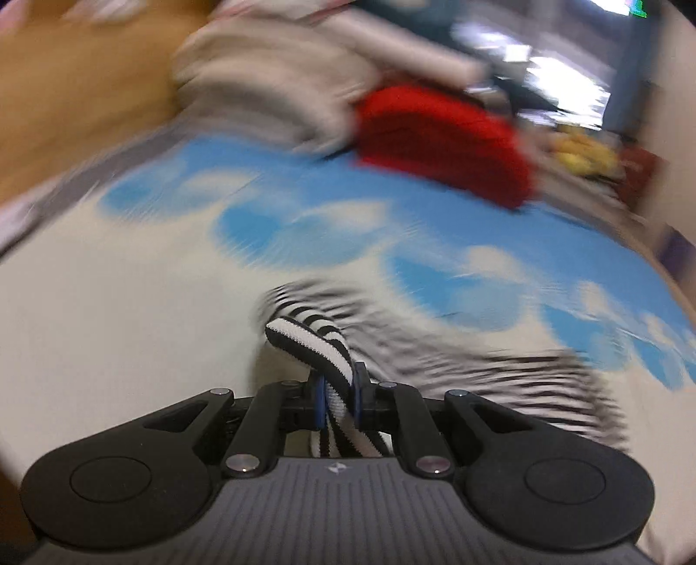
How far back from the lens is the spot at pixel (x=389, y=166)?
approximately 867 mm
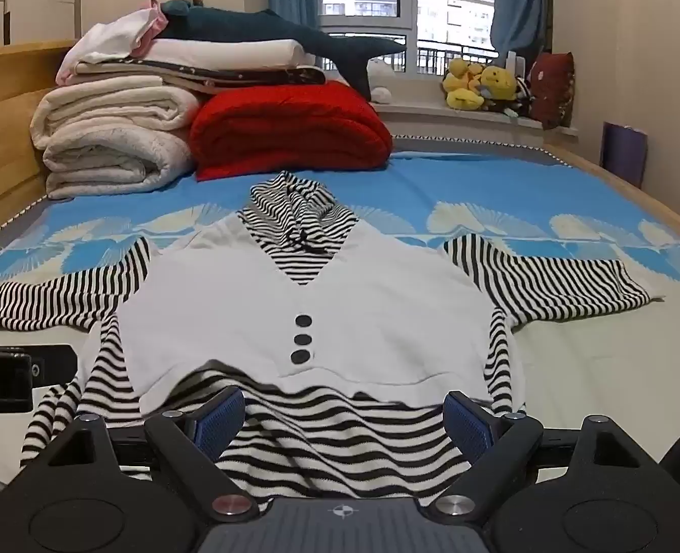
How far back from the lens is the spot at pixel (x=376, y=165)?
approximately 1092 mm
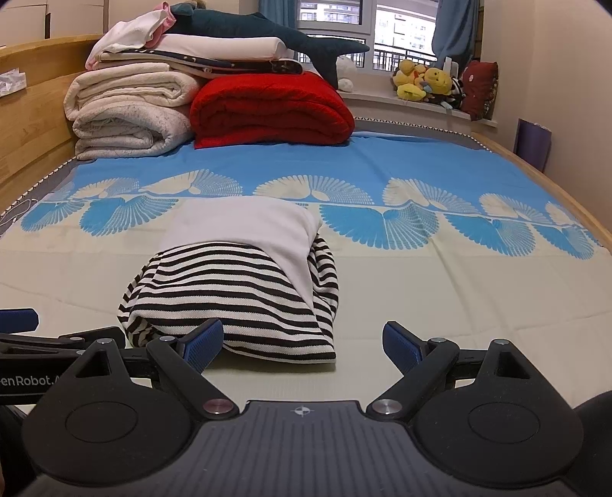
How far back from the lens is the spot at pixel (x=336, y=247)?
approximately 498 mm
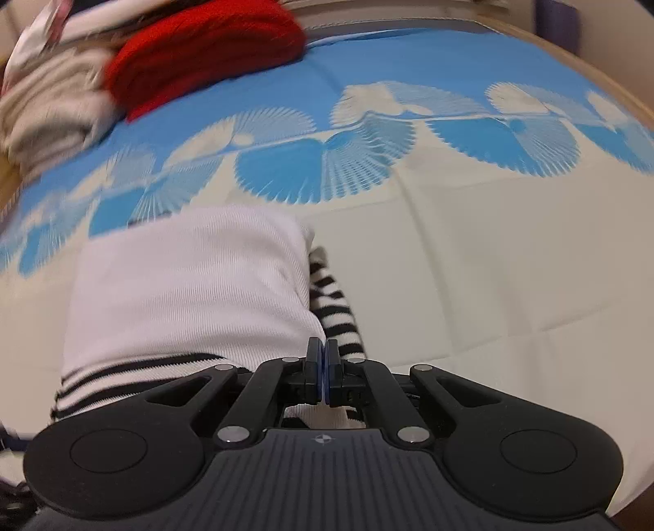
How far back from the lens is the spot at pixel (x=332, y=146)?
approximately 402 mm
